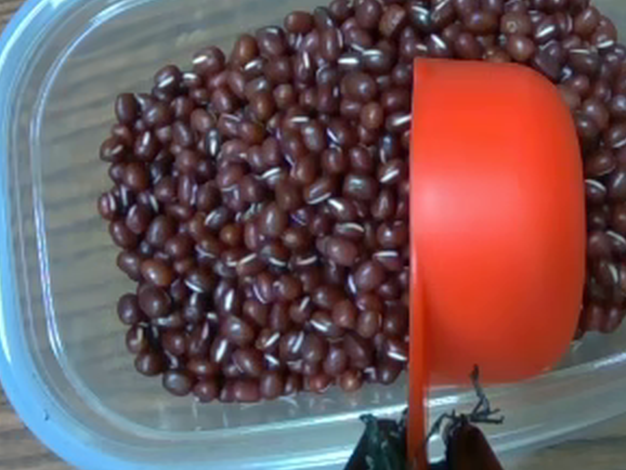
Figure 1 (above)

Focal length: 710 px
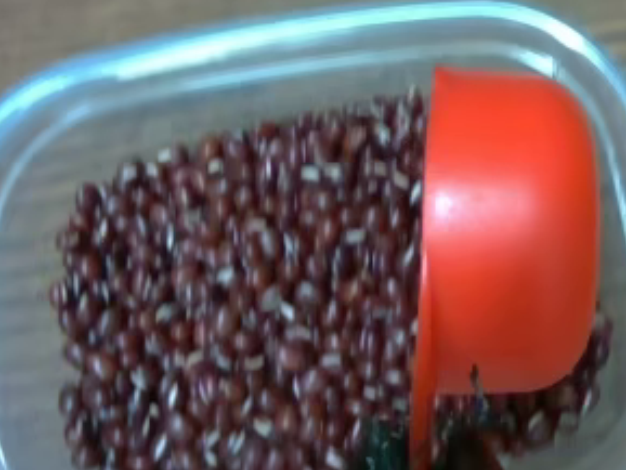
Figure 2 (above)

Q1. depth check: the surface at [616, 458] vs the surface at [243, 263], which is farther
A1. I think the surface at [243, 263].

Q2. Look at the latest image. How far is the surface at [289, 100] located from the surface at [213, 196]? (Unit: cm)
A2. Around 3.2 centimetres.

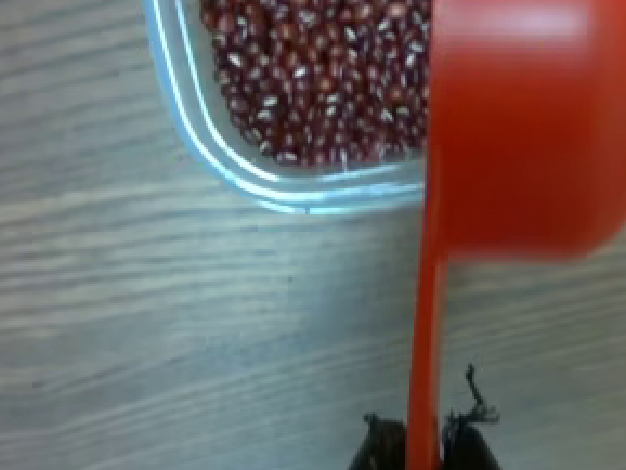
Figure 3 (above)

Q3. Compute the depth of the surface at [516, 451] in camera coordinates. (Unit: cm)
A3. I'd say 29.8 centimetres.

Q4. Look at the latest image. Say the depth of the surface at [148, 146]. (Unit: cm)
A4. Its depth is about 29.5 centimetres.

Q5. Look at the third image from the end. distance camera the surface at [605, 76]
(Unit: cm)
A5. Approximately 15.8 centimetres.

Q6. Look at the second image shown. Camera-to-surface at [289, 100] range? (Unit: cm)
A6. Depth: 17.7 centimetres.

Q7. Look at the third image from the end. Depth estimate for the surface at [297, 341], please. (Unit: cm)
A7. It's 16.7 centimetres away.

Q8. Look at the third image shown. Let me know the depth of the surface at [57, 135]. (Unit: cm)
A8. Approximately 29.7 centimetres.

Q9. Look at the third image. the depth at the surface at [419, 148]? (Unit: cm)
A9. It's roughly 25.0 centimetres from the lens.

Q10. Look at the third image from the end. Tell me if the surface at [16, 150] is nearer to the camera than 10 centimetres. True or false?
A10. false

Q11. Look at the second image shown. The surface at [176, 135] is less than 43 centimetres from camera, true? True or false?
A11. true

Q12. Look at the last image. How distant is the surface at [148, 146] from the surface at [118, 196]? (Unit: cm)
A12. About 2.3 centimetres, straight-line.

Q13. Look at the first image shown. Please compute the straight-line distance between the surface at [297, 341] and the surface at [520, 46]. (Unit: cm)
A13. approx 8.6 centimetres

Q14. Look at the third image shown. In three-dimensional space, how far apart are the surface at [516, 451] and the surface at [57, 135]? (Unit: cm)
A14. My estimate is 23.0 centimetres.

